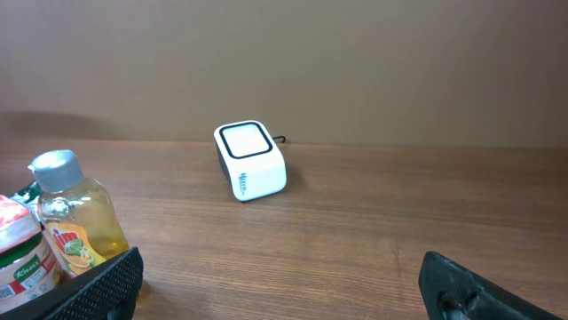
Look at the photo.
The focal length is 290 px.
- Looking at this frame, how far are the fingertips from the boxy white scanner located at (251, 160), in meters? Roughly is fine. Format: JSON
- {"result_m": 0.35}
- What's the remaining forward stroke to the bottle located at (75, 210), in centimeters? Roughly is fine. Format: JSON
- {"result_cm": 13}
